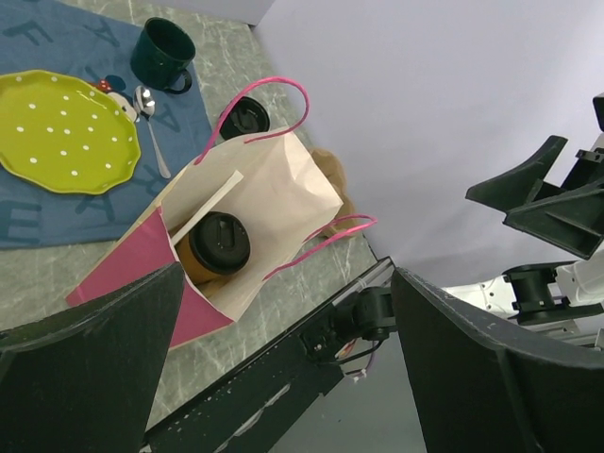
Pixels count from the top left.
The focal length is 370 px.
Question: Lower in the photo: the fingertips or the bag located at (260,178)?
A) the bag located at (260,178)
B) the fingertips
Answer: B

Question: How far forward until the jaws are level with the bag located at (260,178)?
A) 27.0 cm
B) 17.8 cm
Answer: A

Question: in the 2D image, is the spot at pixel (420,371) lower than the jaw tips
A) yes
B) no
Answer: A

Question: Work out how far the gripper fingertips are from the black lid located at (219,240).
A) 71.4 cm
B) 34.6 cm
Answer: B

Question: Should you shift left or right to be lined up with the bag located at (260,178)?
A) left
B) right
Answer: A

